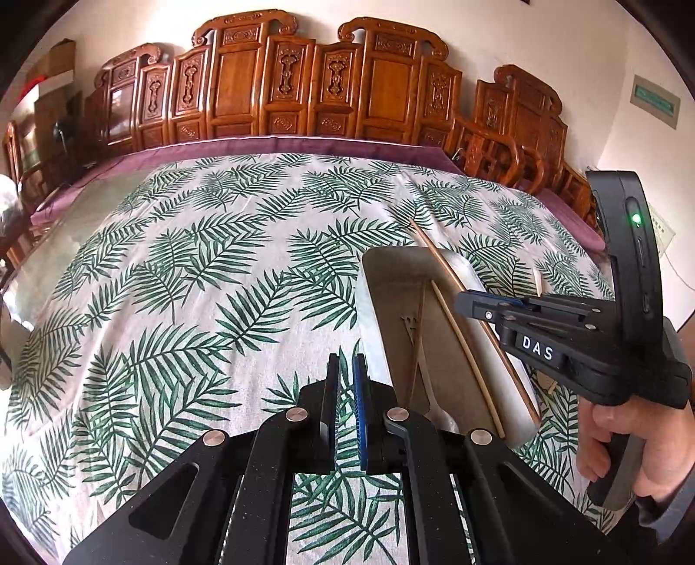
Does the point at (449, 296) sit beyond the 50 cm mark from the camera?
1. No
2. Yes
1. No
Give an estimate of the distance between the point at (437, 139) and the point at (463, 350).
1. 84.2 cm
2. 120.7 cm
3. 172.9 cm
2. 120.7 cm
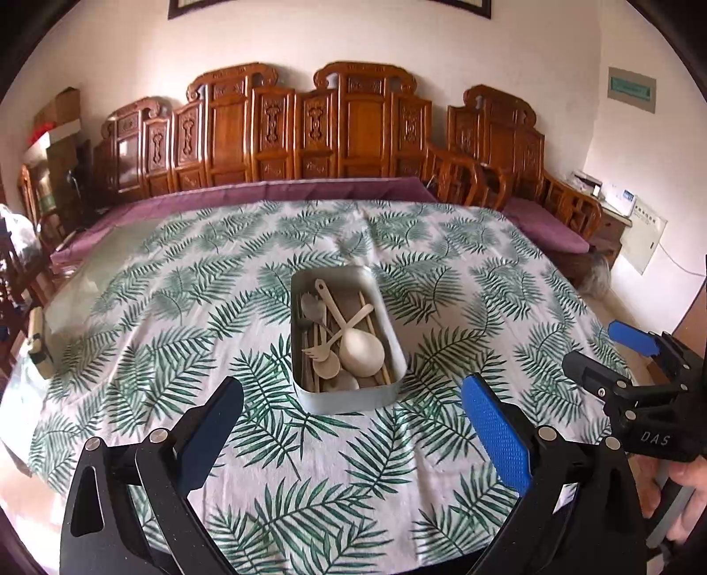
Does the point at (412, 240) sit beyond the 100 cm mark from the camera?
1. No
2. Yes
1. No
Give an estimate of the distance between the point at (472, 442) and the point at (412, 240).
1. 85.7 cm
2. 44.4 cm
2. 44.4 cm
